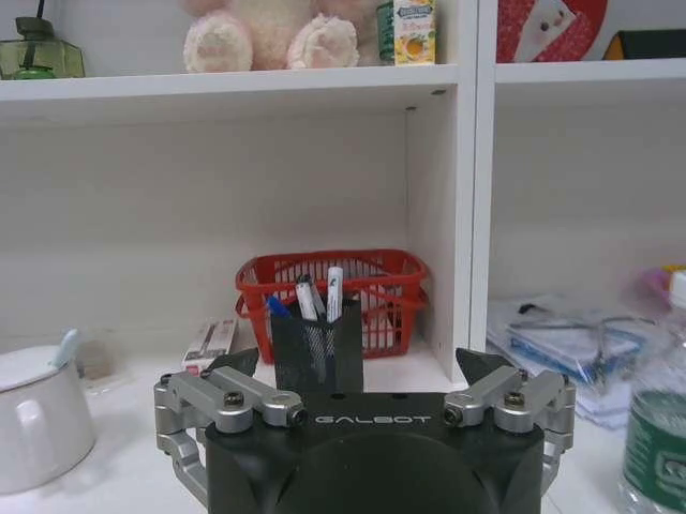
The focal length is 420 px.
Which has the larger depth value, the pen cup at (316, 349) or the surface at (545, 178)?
the surface at (545, 178)
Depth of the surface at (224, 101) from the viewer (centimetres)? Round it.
46cm
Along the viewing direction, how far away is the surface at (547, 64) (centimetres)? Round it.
41cm
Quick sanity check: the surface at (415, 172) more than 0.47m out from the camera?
yep
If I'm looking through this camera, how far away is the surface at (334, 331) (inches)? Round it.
16in
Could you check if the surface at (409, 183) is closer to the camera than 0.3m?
nope
